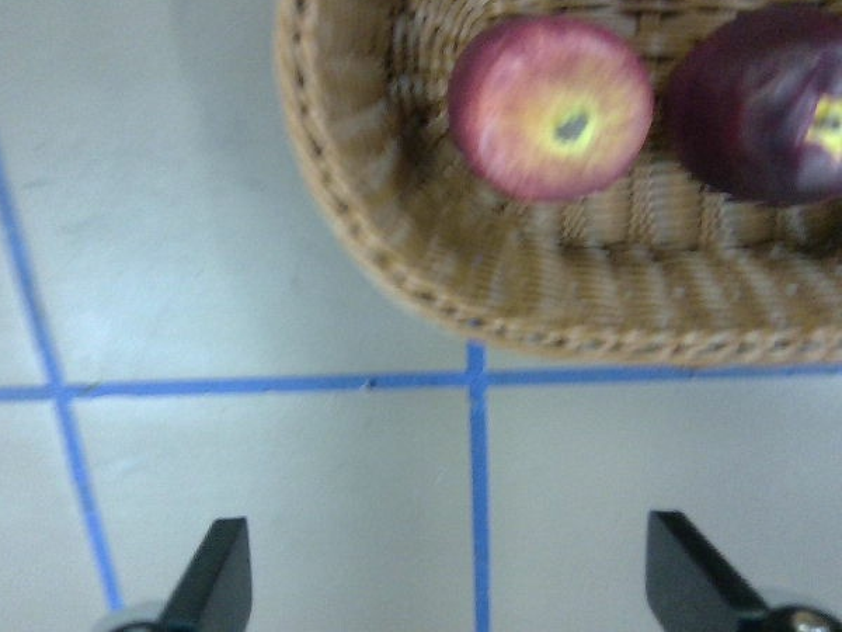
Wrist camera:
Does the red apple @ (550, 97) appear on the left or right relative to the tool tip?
right
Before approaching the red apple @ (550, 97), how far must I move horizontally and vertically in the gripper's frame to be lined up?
Right: 44 mm / up: 120 mm.
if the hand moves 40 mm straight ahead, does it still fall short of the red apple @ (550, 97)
Yes.
